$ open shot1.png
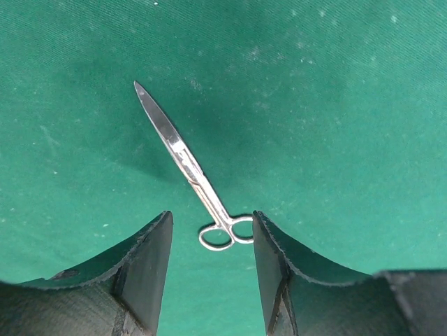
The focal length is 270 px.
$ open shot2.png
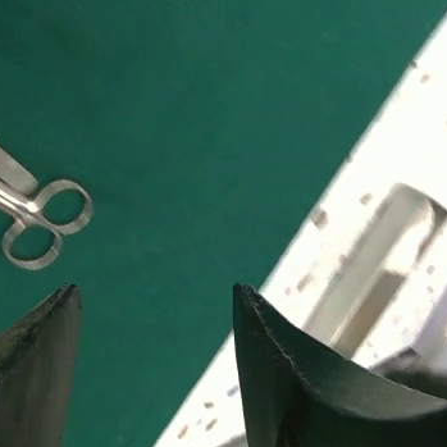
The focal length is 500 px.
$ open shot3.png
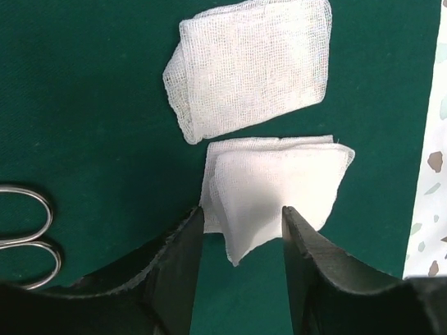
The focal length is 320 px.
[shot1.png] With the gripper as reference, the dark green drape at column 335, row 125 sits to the right.
